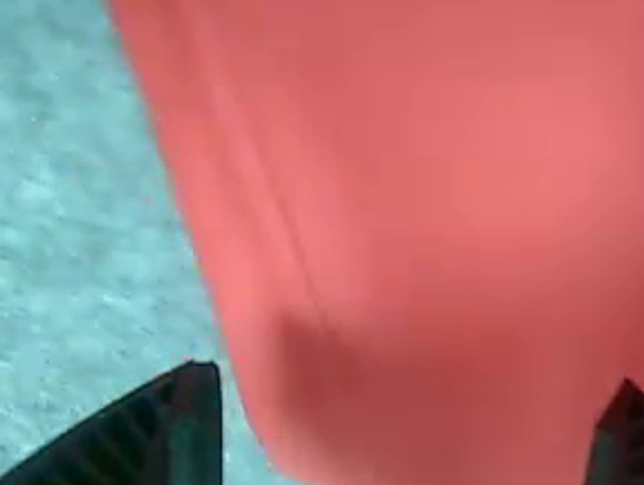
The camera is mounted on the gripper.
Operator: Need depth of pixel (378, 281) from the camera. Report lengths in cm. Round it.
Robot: 16 centimeters.
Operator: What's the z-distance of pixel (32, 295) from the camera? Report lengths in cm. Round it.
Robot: 17 centimeters.
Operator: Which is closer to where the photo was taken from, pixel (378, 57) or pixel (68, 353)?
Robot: Pixel (378, 57).
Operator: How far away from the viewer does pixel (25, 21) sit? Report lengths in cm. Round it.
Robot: 13 centimeters.
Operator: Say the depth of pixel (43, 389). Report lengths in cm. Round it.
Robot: 18 centimeters.
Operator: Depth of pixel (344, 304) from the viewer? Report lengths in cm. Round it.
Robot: 16 centimeters.
